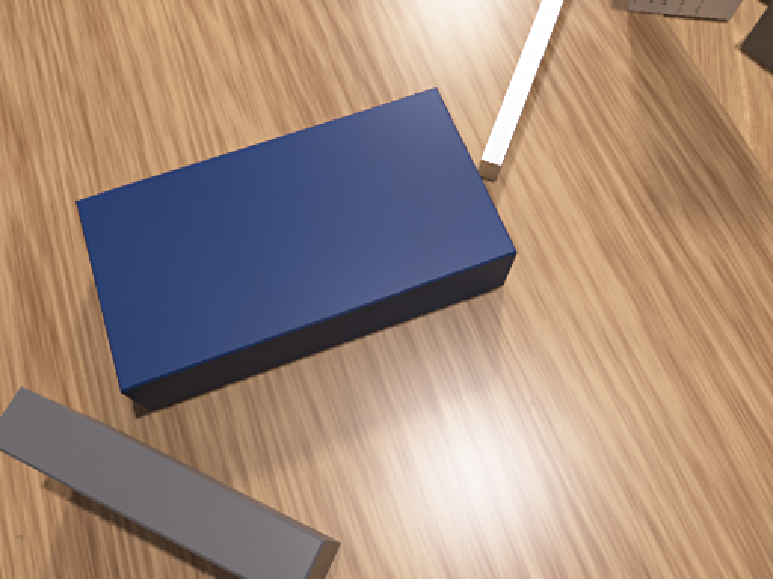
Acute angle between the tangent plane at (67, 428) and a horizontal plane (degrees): 0
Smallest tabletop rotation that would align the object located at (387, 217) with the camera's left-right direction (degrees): 21
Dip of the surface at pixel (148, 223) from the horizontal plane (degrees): 0
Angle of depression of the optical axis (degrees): 69
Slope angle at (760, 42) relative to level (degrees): 90
